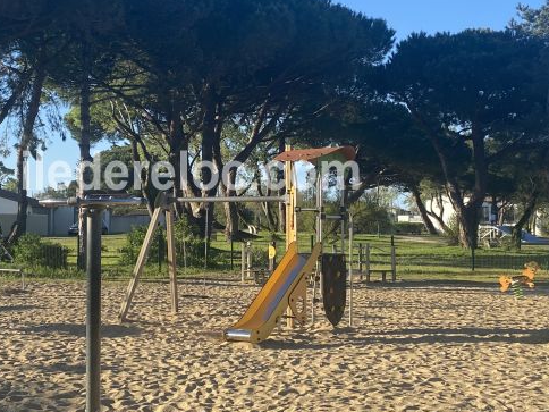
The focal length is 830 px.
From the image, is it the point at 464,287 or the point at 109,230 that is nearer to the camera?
the point at 464,287

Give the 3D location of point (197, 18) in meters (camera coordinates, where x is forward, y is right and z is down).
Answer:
(28.72, -2.69, -6.56)

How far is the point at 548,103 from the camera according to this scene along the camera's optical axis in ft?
116

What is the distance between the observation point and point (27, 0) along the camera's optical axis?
76.9ft

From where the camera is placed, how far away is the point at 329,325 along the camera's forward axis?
1265 cm

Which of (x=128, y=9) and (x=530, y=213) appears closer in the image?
(x=128, y=9)

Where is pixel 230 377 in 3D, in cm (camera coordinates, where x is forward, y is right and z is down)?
(831, -44, 170)

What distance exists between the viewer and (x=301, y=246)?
77.8 feet

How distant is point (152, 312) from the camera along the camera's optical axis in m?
13.5

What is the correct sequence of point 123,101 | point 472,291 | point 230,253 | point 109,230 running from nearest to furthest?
1. point 472,291
2. point 230,253
3. point 123,101
4. point 109,230

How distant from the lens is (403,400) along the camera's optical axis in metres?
7.39

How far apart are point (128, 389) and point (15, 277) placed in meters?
13.7

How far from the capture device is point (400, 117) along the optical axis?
1545 inches

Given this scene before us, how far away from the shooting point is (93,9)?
81.3 ft

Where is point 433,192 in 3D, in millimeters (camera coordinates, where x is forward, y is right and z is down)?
(55544, 10293, -933)

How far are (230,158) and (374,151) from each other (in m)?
7.93

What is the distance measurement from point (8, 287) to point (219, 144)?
18.9 meters

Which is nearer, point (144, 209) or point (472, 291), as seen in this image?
point (472, 291)

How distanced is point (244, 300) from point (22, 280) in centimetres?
524

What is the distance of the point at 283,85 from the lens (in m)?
33.9

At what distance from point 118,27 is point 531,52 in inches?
758

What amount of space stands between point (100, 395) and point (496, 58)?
32869 mm

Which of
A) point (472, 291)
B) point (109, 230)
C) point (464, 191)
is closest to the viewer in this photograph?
point (472, 291)
